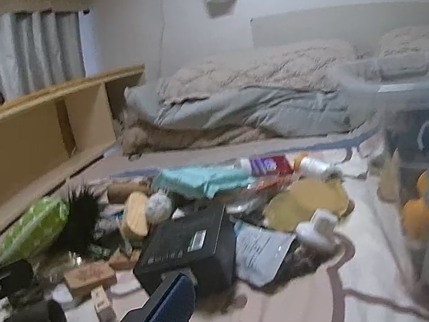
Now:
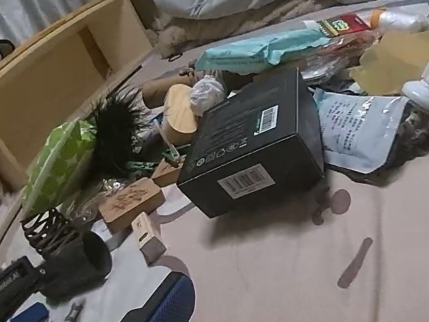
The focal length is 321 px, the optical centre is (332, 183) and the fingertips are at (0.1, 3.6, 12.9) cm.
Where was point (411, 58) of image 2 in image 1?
[309, 204]
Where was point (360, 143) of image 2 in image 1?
[259, 264]
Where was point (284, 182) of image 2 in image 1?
[206, 284]
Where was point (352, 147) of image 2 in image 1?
[254, 266]
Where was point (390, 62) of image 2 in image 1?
[294, 205]
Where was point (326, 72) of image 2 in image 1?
[247, 208]
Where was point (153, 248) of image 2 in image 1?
[107, 313]
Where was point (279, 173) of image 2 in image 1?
[203, 278]
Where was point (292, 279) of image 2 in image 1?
out of view
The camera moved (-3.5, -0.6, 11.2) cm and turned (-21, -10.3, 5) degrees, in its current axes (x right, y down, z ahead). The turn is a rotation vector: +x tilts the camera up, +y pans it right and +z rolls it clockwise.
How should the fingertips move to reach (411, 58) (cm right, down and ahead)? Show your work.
Match in image 1: (309, 204)
Lens distortion: too large to triangulate
Depth ≈ 29.5 cm
Right of the camera ≈ 7.9 cm
Down from the camera ≈ -12.3 cm
Offset = (right, down, depth) - fingertips = (7.9, -12.3, 29.5) - (0.1, 3.6, 12.9) = (7.8, -15.9, 16.6) cm
Would closing now pinch that exact spot? no
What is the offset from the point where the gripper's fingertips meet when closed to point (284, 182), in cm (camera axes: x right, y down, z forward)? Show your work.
Match in image 1: (206, 284)
Lens distortion: too large to triangulate
Depth ≈ 21.8 cm
Right of the camera = (x - centre x) * depth / focal length = (284 - 332) * 21.8 / 321 = -3.3 cm
Down from the camera = (y - centre y) * depth / focal length = (182 - 183) * 21.8 / 321 = -0.1 cm
Offset = (right, down, depth) - fingertips = (-3.3, -0.1, 21.8) - (0.1, 3.6, 12.9) = (-3.4, -3.7, 8.9) cm
Would closing now pinch that exact spot? no
